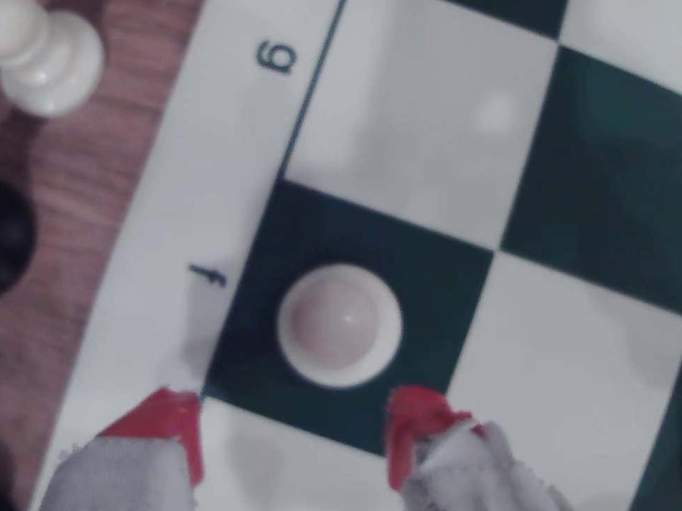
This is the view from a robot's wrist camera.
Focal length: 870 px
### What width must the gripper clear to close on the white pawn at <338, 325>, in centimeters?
1.9 cm

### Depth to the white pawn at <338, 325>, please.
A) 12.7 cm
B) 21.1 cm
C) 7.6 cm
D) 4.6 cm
A)

